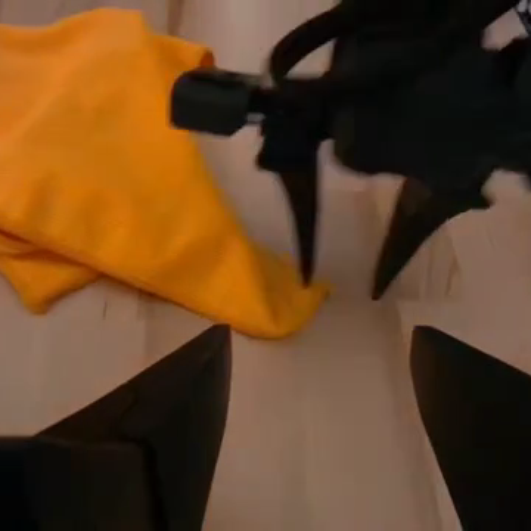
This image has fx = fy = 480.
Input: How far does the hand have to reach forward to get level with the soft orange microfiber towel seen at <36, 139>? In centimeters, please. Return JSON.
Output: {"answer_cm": 16}
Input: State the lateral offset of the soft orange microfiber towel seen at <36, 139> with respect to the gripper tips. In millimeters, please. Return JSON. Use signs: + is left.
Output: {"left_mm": 143}
